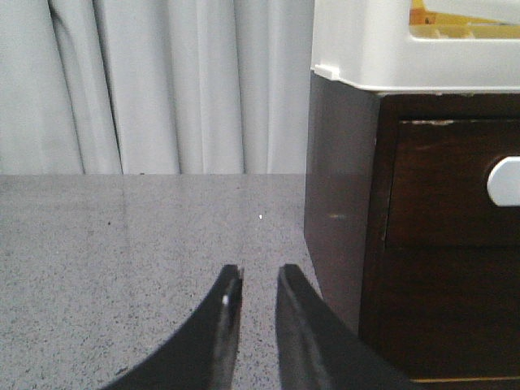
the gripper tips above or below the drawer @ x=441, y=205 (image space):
below
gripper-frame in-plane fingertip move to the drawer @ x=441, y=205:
right 4.4in and down 1.1in
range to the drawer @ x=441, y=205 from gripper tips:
6.7in
